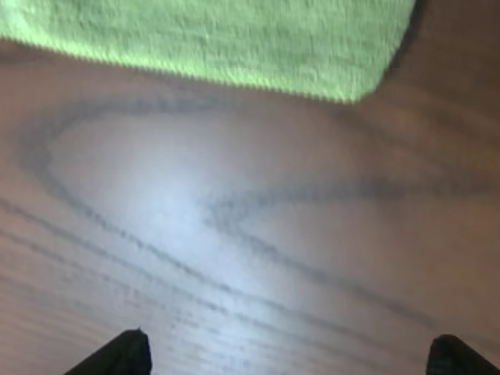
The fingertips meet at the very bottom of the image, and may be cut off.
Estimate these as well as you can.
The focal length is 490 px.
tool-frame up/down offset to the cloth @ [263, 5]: 5.9cm up.
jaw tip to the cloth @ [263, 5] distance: 14.0cm.
